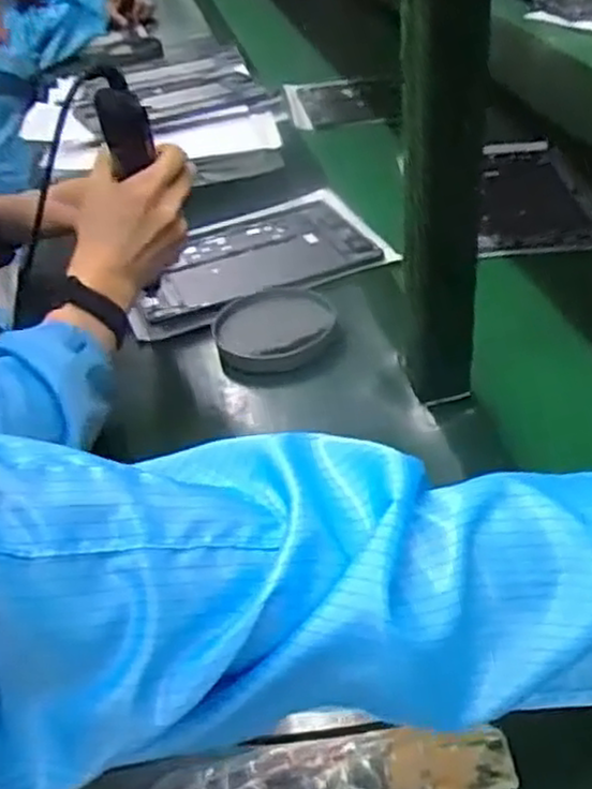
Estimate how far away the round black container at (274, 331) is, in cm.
75.8
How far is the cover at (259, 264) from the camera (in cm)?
86.5
